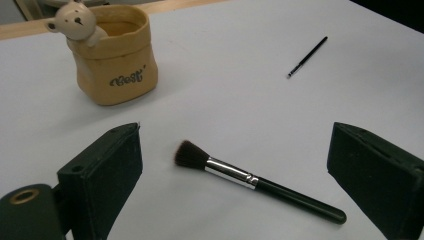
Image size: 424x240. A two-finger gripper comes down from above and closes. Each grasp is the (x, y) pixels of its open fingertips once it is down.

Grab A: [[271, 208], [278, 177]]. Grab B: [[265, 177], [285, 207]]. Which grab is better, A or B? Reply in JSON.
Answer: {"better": "A", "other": "finger_hits_object"}

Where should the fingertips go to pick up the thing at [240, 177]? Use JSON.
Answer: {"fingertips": [[257, 212], [263, 163]]}

